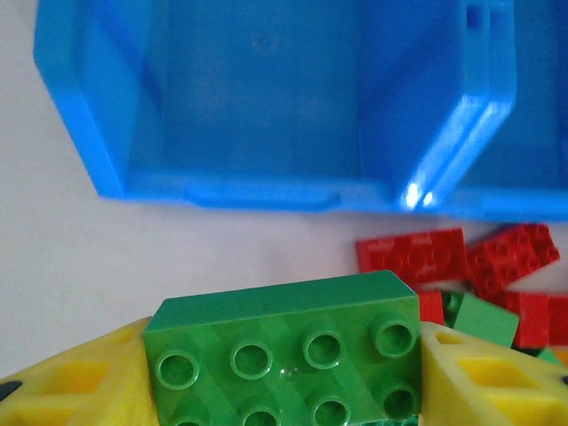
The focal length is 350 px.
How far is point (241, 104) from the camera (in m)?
0.22
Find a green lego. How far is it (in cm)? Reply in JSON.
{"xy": [284, 342], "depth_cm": 7.7}
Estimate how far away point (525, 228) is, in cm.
22.7
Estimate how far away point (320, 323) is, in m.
0.08
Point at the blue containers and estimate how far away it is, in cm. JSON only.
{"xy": [240, 191], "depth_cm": 16.8}
